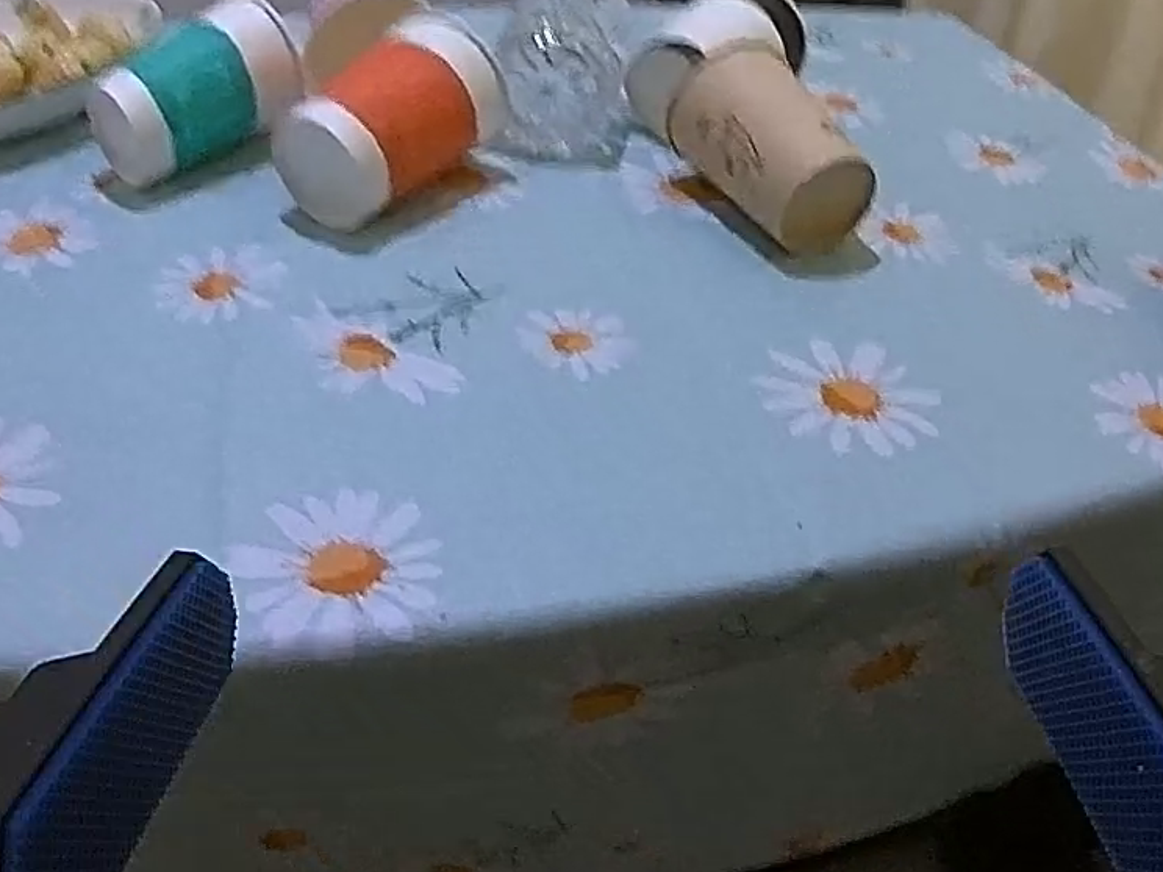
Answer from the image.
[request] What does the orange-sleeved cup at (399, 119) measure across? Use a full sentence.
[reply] Width-wise, the orange-sleeved cup at (399, 119) comes in at 6.3 centimeters.
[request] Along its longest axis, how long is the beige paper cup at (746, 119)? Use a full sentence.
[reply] The actual length of the beige paper cup at (746, 119) is close to 10.2 centimeters.
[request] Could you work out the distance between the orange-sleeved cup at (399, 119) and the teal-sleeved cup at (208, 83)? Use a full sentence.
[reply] The 3D distance between the orange-sleeved cup at (399, 119) and the teal-sleeved cup at (208, 83) comes to 10.2 centimeters.
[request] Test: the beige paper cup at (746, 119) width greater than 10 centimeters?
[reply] no
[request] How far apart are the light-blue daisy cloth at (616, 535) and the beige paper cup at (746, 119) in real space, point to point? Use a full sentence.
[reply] The estimated distance from the beige paper cup at (746, 119) to the light-blue daisy cloth at (616, 535) is 20.9 centimeters.
